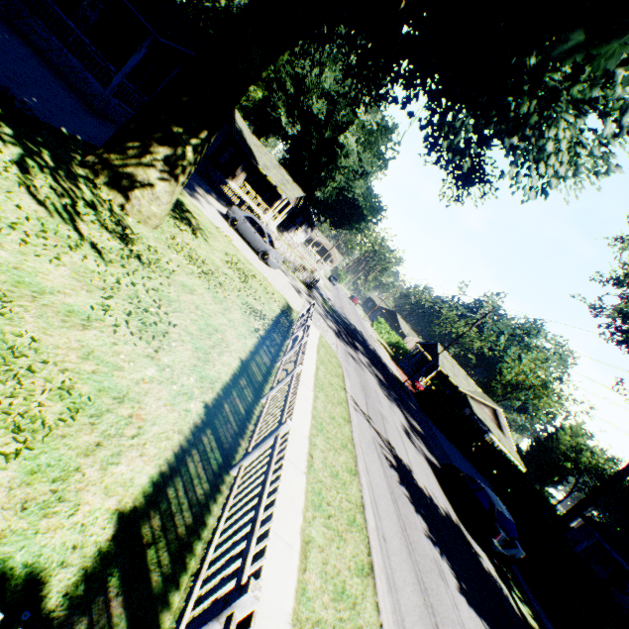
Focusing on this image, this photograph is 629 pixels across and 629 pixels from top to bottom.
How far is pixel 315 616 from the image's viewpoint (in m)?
4.30

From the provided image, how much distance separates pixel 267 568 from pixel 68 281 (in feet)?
17.7

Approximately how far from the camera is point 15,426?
321cm

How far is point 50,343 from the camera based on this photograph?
4224 mm

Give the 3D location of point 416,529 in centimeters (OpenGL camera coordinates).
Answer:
(300, -633, -935)

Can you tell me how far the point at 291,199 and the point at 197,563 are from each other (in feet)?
136

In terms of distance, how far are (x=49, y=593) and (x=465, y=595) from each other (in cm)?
1033

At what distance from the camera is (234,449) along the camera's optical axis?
18.4 feet

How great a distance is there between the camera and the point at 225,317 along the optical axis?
9.49 meters

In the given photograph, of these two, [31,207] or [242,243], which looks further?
[242,243]

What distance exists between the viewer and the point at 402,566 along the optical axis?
726 cm

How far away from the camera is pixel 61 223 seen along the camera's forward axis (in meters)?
6.38

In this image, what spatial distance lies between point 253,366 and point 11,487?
5793mm

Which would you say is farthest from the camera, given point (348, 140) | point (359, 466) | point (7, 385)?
point (348, 140)

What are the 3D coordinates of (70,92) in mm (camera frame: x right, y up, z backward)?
(-10716, 9752, -13891)

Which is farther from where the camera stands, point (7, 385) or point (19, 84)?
point (19, 84)

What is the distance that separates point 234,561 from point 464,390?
152ft

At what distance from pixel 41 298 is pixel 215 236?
11.9 metres

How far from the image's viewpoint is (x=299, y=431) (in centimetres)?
779

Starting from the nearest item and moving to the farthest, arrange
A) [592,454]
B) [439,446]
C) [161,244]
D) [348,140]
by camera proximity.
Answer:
[161,244], [439,446], [348,140], [592,454]

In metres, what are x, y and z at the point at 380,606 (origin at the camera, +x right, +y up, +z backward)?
(1.14, -5.05, -5.49)

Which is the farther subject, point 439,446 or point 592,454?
point 592,454

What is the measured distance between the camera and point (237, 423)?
6200mm
